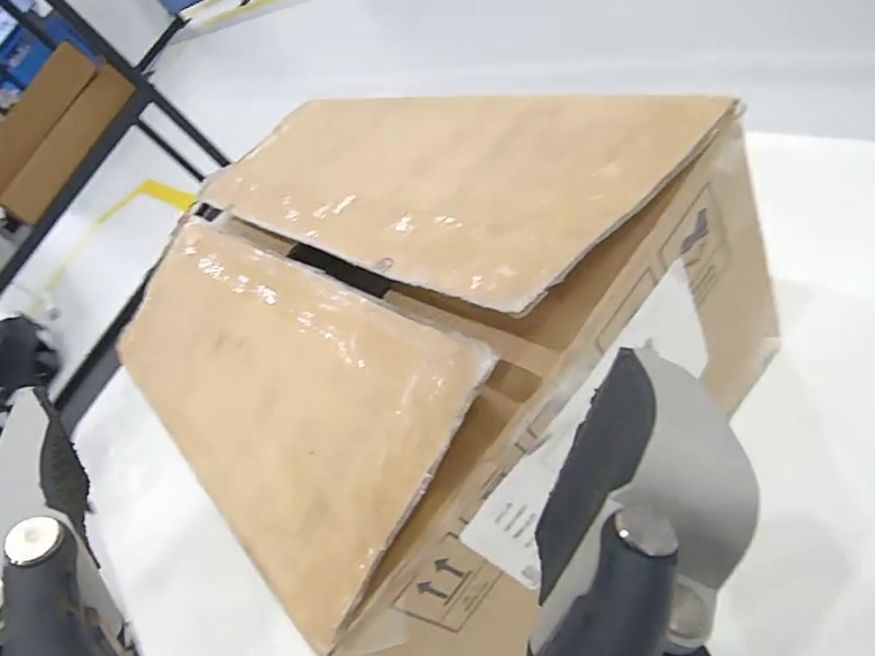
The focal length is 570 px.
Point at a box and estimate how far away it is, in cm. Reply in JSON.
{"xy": [372, 358], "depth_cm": 21.1}
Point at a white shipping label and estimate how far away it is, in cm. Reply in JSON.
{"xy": [500, 532], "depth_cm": 20.0}
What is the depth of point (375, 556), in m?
0.179
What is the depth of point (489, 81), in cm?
163.1
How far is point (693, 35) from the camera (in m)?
1.243
